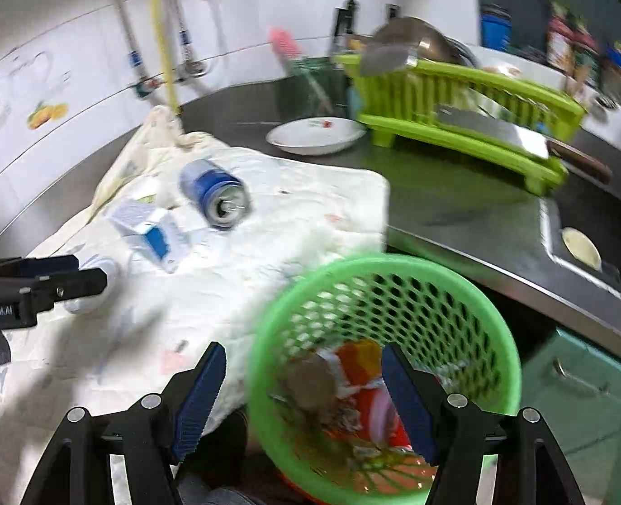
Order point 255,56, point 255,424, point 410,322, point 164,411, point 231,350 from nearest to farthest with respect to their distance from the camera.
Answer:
point 164,411 < point 255,424 < point 231,350 < point 410,322 < point 255,56

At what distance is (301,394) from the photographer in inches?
10.90

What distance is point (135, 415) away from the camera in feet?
0.193

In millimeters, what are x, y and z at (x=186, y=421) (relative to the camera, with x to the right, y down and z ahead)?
(-37, 50, 66)

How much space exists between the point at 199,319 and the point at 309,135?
44.8 cm

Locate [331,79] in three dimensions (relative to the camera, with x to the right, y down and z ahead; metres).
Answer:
(0.058, -0.449, 0.621)

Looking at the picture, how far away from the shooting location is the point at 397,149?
0.483 metres

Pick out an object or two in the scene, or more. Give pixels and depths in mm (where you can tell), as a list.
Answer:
- white plate (316, 135): 549 mm
- red can (375, 416): 288 mm
- green dish rack (461, 99): 341 mm
- steel counter (461, 203): 345 mm
- orange-labelled bottle (348, 370): 281 mm
- sink (596, 239)

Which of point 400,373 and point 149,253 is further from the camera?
point 149,253

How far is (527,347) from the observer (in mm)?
300

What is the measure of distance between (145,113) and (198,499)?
78.6 cm

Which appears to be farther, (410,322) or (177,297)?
(410,322)

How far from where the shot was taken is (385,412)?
11.34 inches

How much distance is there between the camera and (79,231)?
0.425m

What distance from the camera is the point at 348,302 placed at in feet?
1.157

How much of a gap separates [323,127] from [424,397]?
1.937ft

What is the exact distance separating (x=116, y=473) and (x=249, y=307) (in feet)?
0.735

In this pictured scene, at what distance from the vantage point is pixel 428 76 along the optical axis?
1.129ft
